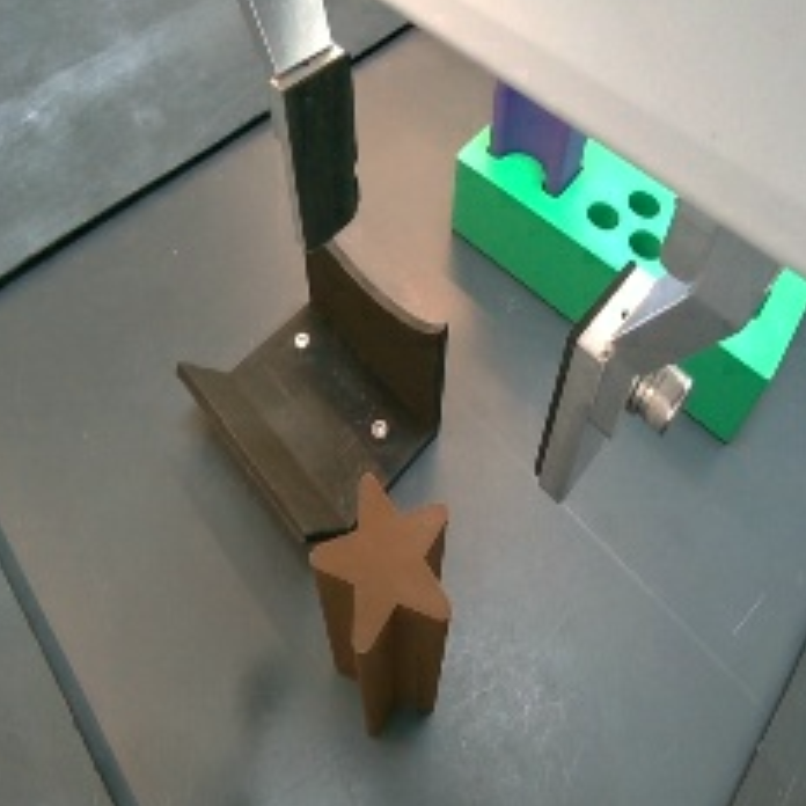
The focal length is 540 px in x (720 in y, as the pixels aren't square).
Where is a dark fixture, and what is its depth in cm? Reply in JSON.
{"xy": [324, 387], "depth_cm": 35.1}
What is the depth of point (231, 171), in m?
0.46
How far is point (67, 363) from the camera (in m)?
0.37
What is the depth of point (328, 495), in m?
0.32
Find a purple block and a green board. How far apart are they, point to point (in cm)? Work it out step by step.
Purple block: at (529, 137), depth ≈ 37.6 cm
Green board: at (529, 227), depth ≈ 37.4 cm
Difference in the image plane ≈ 4.8 cm
Depth difference = 37.6 - 37.4 = 0.2 cm
Total distance = sqrt(difference in the image plane^2 + depth difference^2) = sqrt(4.8^2 + 0.2^2) = 4.8 cm
